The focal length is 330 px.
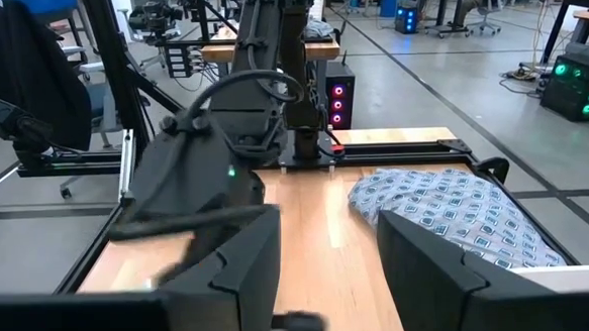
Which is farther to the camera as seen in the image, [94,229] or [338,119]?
[338,119]

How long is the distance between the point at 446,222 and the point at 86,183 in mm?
2322

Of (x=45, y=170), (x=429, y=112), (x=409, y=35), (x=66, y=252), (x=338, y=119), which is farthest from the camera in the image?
(x=409, y=35)

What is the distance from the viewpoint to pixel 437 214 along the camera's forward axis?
0.504 meters

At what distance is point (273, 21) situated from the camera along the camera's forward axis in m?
0.365

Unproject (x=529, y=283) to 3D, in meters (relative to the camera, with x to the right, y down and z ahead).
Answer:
(0.044, 0.022, 0.060)

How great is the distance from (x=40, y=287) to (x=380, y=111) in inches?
110.23

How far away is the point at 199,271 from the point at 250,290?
0.035 feet

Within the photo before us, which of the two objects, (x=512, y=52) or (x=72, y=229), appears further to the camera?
(x=512, y=52)

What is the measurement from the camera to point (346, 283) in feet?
1.548

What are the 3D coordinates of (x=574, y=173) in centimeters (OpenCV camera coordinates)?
(193.5, 5.2, 219.9)

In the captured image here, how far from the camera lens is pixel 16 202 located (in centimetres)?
200.9

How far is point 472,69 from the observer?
431.9cm

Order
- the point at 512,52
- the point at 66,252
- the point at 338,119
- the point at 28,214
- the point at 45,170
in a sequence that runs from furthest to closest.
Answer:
the point at 512,52 > the point at 338,119 > the point at 28,214 > the point at 66,252 > the point at 45,170

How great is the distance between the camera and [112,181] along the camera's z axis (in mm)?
2191

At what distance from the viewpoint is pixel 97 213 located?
1.903m

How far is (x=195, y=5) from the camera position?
2019mm

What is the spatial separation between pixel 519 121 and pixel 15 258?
12.286 feet

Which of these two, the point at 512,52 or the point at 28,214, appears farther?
the point at 512,52

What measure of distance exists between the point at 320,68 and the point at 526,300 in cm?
214.9

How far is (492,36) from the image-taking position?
538.6 cm

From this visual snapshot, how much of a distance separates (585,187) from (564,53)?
1673 mm

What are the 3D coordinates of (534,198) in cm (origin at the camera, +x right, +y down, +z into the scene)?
(148.6, 20.3, 197.2)
